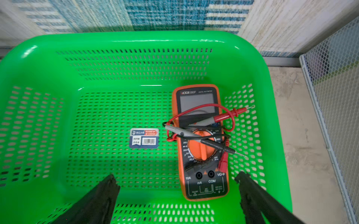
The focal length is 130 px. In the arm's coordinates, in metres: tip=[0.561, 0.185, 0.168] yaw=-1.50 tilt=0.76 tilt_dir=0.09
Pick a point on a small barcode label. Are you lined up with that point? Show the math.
Small barcode label: at (144, 140)
Going straight down, the gripper lands at: (178, 167)
Gap right in the picture ≈ -0.065 m
Gap up in the picture ≈ 0.042 m
Picture right, in the arm's axes = (cos(yaw), sin(yaw)) = (cos(-1.50), sin(-1.50)) = (0.071, -0.997)
Picture up, in the arm's axes = (-sin(yaw), cos(yaw)) = (0.997, 0.071)
Move = gap right × picture right + gap up × picture up = -0.065 × (0.071, -0.997) + 0.042 × (0.997, 0.071) = (0.037, 0.068) m
Target = tip + move = (0.561, 0.185) + (0.037, 0.068) = (0.598, 0.253) m
Length of the move = √(0.037² + 0.068²) = 0.077 m
Lined up (within 0.02 m)? 0.077 ≥ 0.02, so no
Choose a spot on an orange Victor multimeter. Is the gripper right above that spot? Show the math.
Orange Victor multimeter: at (202, 153)
Going straight down, the gripper lands at: (178, 167)
Gap right in the picture ≈ 0.037 m
Gap up in the picture ≈ 0.020 m
Picture right, in the arm's axes = (cos(yaw), sin(yaw)) = (cos(-1.50), sin(-1.50)) = (0.071, -0.997)
Picture up, in the arm's axes = (-sin(yaw), cos(yaw)) = (0.997, 0.071)
Move = gap right × picture right + gap up × picture up = 0.037 × (0.071, -0.997) + 0.020 × (0.997, 0.071) = (0.023, -0.035) m
Target = tip + move = (0.561, 0.185) + (0.023, -0.035) = (0.584, 0.150) m
Length of the move = √(0.023² + (-0.035)²) = 0.042 m
Lined up (within 0.02 m)? 0.042 ≥ 0.02, so no
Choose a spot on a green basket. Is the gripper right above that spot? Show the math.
Green basket: at (136, 38)
Going straight down, the gripper lands at: (178, 167)
Gap right in the picture ≈ -0.063 m
Gap up in the picture ≈ 0.167 m
Picture right, in the arm's axes = (cos(yaw), sin(yaw)) = (cos(-1.50), sin(-1.50)) = (0.071, -0.997)
Picture up, in the arm's axes = (-sin(yaw), cos(yaw)) = (0.997, 0.071)
Move = gap right × picture right + gap up × picture up = -0.063 × (0.071, -0.997) + 0.167 × (0.997, 0.071) = (0.162, 0.075) m
Target = tip + move = (0.561, 0.185) + (0.162, 0.075) = (0.723, 0.260) m
Length of the move = √(0.162² + 0.075²) = 0.179 m
Lined up (within 0.02 m)? 0.179 ≥ 0.02, so no
